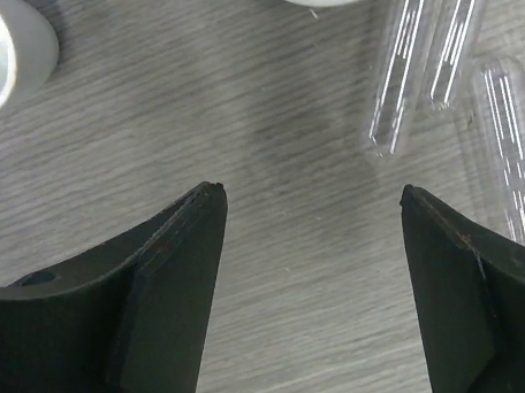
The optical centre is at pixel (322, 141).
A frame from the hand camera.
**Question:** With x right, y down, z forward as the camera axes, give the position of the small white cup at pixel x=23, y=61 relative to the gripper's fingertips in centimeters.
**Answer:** -8.6, -4.2, -1.6

